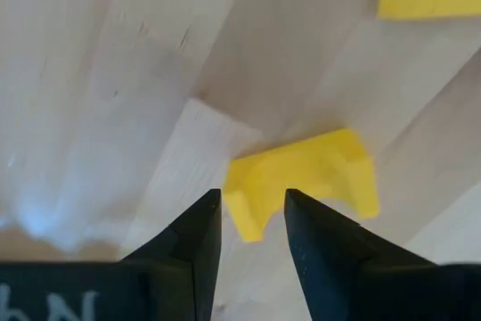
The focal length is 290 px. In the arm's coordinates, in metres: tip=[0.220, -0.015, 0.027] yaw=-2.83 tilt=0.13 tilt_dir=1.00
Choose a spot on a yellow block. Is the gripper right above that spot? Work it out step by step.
Yellow block: pixel (302, 182)
Going straight down, the gripper lands at: (249, 170)
Error right in the image: about 0.026 m
Error up in the image: about -0.005 m
Image right, in the arm's axes = (cos(yaw), sin(yaw)) = (cos(-2.83), sin(-2.83)) = (-0.952, -0.307)
Image up, in the arm's axes = (-sin(yaw), cos(yaw)) = (0.307, -0.952)
Move = error right * image right + error up * image up = 0.026 * (-0.952, -0.307) + (-0.005) * (0.307, -0.952) = (-0.026, -0.003) m
Goal = tip + move = (0.220, -0.015) + (-0.026, -0.003) = (0.194, -0.018) m
Length of the move = sqrt((-0.026)^2 + (-0.003)^2) = 0.026 m
Lined up (within 0.02 m)? 0.026 >= 0.02, so no
